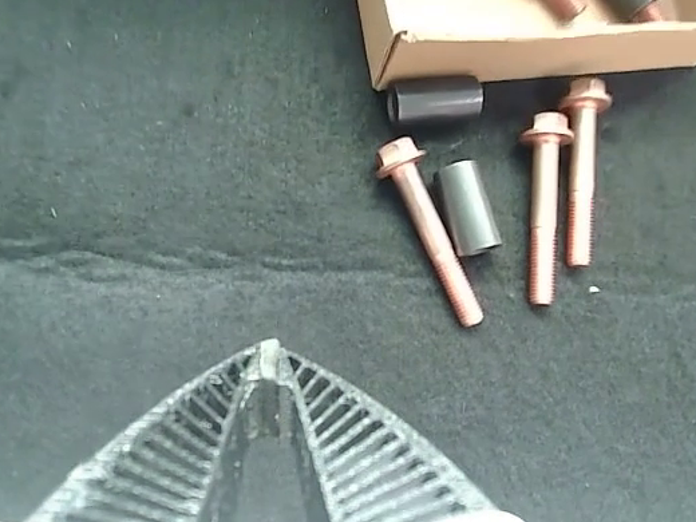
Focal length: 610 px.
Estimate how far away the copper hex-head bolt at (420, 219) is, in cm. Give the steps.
Physical span ~ 6.5 cm
Endpoints: (392, 142), (452, 307)
Apparent span = sqrt((452 - 392)**2 + (307 - 142)**2) = 176 px
Depth = focal length * physical span / apparent span = 610 * 6.5 / 176 = 22.5 cm
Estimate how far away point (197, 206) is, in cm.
22.3
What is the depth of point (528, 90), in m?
0.246
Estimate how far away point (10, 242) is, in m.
0.213
